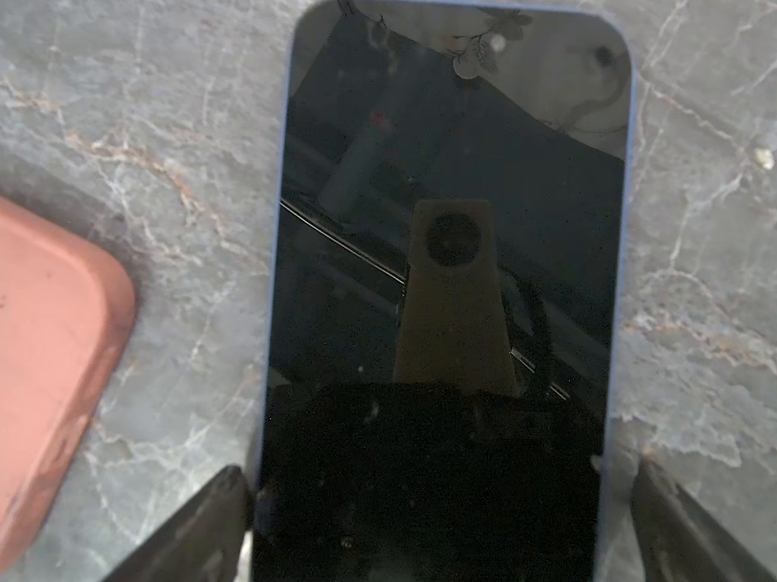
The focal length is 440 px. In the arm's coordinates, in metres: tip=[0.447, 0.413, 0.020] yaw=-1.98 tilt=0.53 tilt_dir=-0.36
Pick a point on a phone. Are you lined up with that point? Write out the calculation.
Phone: pixel (457, 147)
Where the gripper would land: (431, 489)
Error right in the image ≈ 0.006 m
Error up in the image ≈ 0.070 m
Image right, in the arm's axes = (cos(yaw), sin(yaw)) = (cos(-1.98), sin(-1.98)) = (-0.398, -0.917)
Image up, in the arm's axes = (-sin(yaw), cos(yaw)) = (0.917, -0.398)
Move = error right × image right + error up × image up = 0.006 × (-0.398, -0.917) + 0.070 × (0.917, -0.398) = (0.062, -0.033) m
New position = tip + move = (0.447, 0.413) + (0.062, -0.033) = (0.509, 0.380) m
Length of the move = √(0.062² + (-0.033)²) = 0.070 m
Lined up (within 0.02 m)? 0.070 ≥ 0.02, so no
